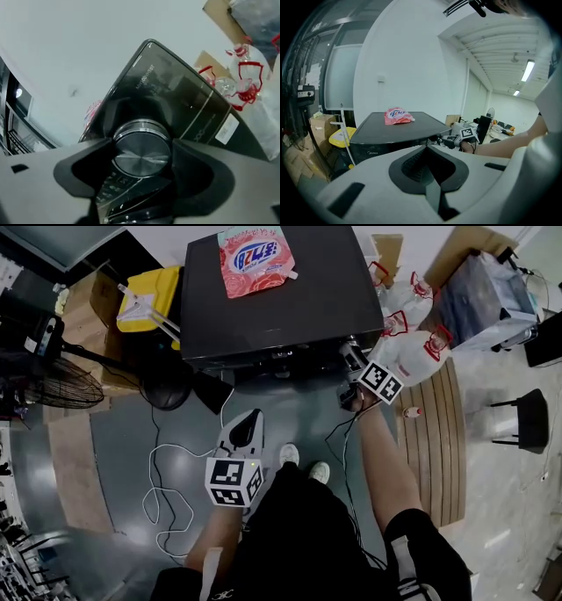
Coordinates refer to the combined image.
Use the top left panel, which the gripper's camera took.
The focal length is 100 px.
How far away does point column 93, row 7 sit from the point where this was shot? Roughly is fine. Use a full sentence. Point column 93, row 7 sits 22 inches from the camera.
How far away does the round silver dial at column 140, row 150 sit from the point where this was shot? Roughly is fine. Use a full sentence. The round silver dial at column 140, row 150 sits 4 inches from the camera.
How far away does point column 119, row 103 sit from the point where this was shot? Roughly is fine. Use a full sentence. Point column 119, row 103 sits 5 inches from the camera.
